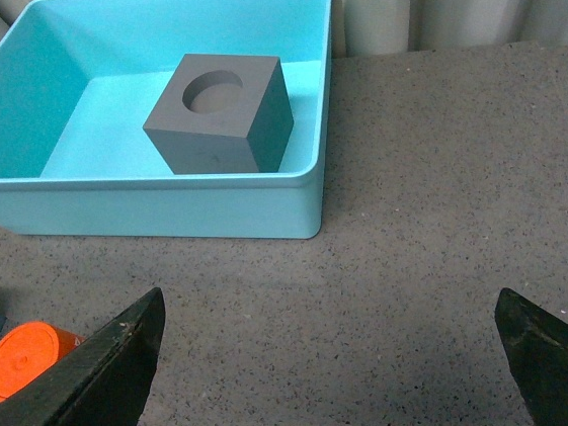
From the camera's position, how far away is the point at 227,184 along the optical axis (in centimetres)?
25.7

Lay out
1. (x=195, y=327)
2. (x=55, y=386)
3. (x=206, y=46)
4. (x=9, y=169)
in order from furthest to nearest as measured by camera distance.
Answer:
(x=206, y=46)
(x=9, y=169)
(x=195, y=327)
(x=55, y=386)

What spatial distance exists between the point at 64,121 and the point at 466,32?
17.78 inches

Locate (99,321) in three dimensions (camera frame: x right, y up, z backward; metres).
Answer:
(-0.148, -0.087, -0.326)

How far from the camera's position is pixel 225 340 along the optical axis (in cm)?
29.9

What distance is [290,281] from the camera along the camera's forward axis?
0.31 meters

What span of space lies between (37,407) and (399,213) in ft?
0.98

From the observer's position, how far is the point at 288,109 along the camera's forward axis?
0.37m

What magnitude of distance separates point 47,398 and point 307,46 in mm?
423

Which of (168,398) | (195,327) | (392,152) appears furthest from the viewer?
(392,152)

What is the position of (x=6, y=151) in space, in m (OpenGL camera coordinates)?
(-0.264, 0.059, -0.384)

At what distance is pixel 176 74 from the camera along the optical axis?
34.2 cm

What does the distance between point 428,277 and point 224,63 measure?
238mm

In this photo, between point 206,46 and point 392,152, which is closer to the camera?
point 392,152

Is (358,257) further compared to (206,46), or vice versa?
(206,46)

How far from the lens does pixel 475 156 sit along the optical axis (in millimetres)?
343

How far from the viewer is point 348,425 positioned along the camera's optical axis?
25.6 centimetres

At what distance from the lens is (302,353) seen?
284mm

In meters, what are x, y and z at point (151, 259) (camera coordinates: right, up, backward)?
(-0.114, -0.040, -0.347)

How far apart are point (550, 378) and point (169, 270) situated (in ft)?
0.98

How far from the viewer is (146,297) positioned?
92 mm

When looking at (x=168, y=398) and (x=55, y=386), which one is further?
(x=168, y=398)

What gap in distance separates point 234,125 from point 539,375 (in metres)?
0.25
